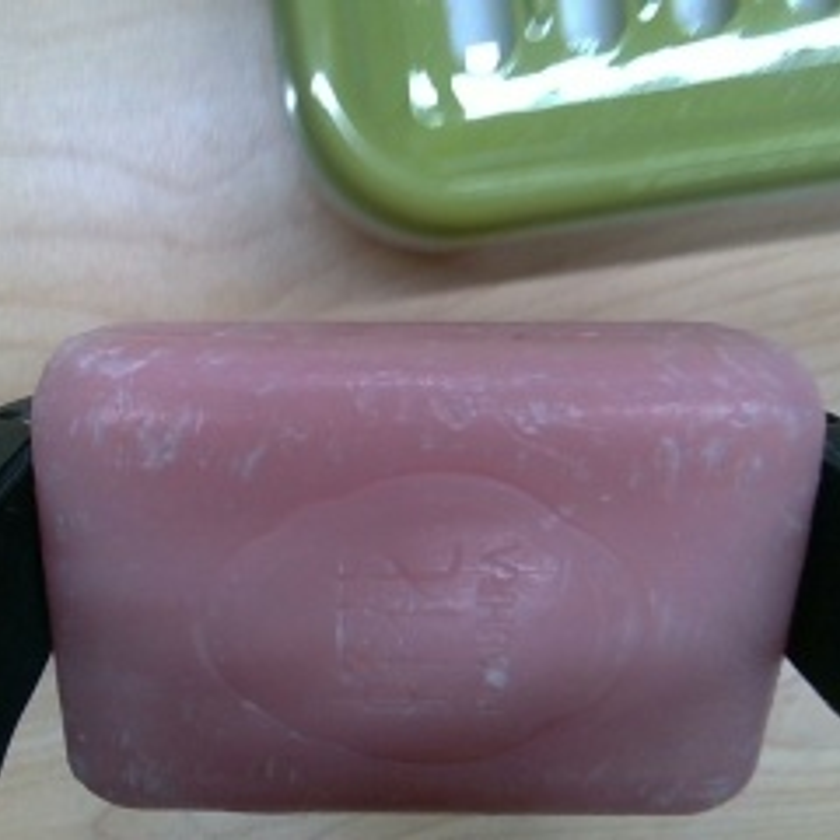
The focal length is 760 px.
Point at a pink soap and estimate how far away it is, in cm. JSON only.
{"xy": [428, 537], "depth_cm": 7.4}
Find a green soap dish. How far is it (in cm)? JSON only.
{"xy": [505, 113], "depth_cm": 11.7}
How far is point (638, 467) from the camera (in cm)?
7.2
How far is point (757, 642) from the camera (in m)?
0.078
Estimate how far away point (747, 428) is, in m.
0.071
